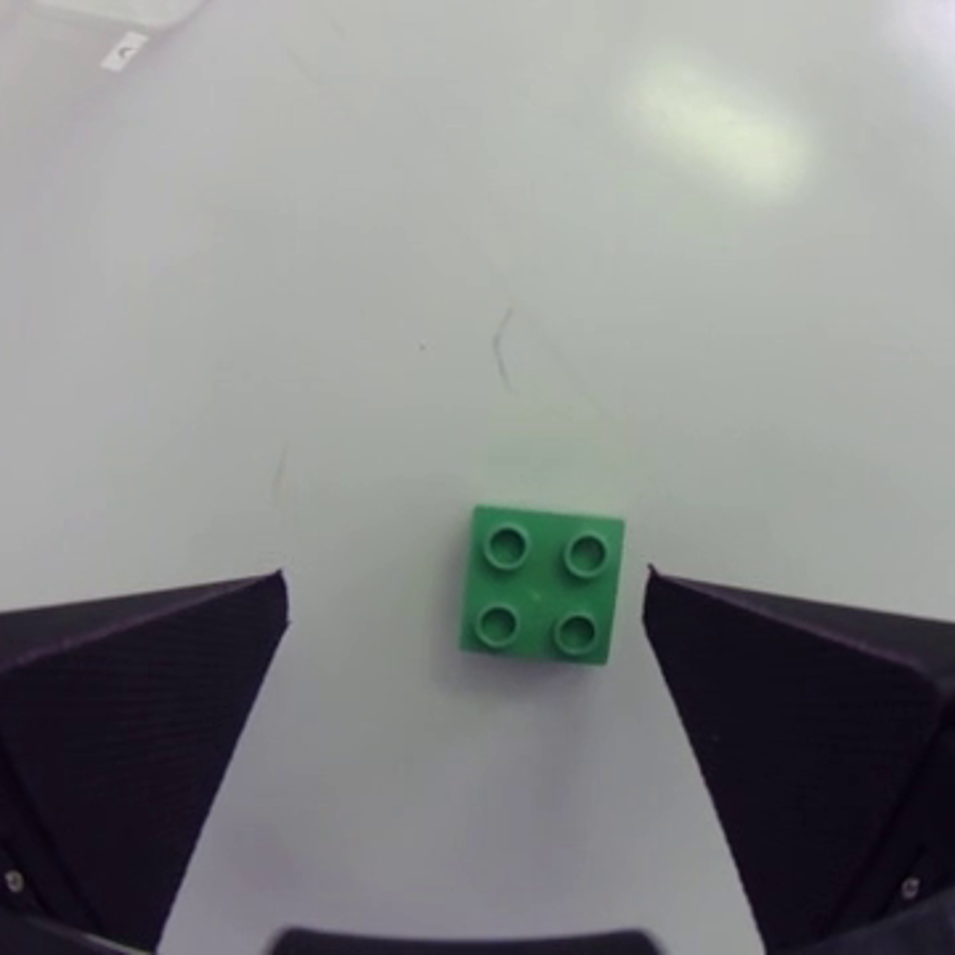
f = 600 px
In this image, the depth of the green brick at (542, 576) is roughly 12.3 cm.
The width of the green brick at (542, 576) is 3.2 cm.
